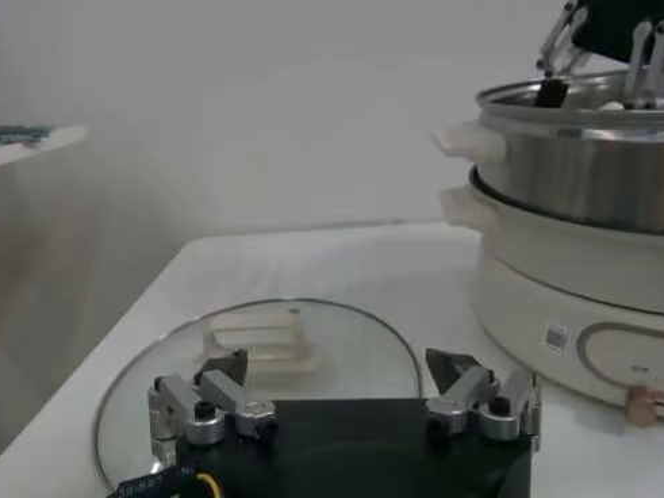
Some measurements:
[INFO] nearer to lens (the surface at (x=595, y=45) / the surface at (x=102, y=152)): the surface at (x=595, y=45)
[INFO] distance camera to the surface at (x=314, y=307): 506 millimeters
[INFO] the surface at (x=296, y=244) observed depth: 689 millimeters
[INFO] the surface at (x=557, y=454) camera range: 311 millimeters
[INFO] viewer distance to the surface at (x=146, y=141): 702 millimeters
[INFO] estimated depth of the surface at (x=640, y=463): 301 millimeters
